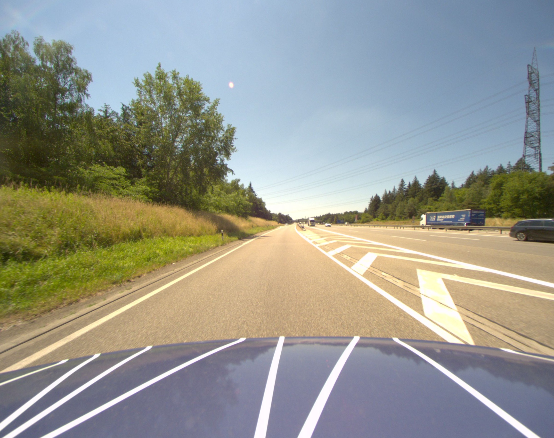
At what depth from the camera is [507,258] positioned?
9.43 meters

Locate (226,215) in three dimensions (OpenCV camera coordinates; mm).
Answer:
(-8016, -460, 35310)

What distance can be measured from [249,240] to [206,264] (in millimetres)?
12657

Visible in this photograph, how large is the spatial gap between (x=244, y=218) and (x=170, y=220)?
104 ft

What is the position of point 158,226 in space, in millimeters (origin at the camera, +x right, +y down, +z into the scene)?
(-6523, 397, 12298)

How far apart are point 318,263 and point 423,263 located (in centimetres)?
425

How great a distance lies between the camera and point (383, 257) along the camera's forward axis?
1052 centimetres

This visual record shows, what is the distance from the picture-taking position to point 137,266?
25.3 feet

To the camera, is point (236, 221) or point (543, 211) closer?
point (236, 221)

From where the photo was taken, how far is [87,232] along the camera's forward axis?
7779 millimetres

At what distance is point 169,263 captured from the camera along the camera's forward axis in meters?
8.76

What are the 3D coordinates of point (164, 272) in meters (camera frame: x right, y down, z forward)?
(-4.03, 1.92, 7.94)

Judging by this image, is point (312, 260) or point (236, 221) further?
point (236, 221)

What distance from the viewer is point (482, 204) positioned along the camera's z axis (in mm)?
71738

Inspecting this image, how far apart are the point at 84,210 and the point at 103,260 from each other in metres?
3.57

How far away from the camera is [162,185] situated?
3044cm

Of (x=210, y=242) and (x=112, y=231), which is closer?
(x=112, y=231)

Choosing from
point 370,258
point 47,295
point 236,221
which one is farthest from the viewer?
point 236,221

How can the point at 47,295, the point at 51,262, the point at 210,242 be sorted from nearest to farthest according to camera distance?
the point at 47,295 → the point at 51,262 → the point at 210,242

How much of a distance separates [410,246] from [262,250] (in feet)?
34.1

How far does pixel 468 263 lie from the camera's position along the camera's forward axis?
8.48 meters

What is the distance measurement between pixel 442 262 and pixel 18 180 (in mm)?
31491

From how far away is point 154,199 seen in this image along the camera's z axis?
2653 centimetres
